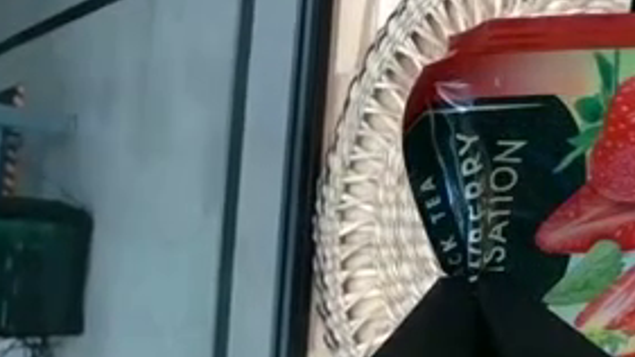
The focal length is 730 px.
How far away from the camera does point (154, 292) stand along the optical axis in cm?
243.9

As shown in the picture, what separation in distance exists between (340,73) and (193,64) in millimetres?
1979

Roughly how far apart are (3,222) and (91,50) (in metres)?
0.813

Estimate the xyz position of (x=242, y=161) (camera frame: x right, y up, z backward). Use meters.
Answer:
(-0.206, 0.049, -2.158)

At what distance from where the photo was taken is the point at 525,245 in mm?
100

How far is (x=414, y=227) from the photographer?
45.3 centimetres

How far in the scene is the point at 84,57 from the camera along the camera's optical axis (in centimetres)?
310.6

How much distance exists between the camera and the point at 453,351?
0.256 ft

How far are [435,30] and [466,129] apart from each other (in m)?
0.377

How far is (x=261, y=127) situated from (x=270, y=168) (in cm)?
13.5

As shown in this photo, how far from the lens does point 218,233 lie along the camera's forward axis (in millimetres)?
2205

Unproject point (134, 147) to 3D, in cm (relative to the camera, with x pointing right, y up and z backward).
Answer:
(-63.2, 10.7, -267.7)

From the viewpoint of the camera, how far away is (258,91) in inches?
84.28

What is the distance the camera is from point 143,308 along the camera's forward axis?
2490mm

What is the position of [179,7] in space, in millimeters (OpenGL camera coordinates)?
(-456, 578, -2561)

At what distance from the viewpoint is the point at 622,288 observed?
0.104 metres

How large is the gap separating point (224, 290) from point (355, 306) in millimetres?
1694

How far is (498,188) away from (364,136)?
1.312 ft
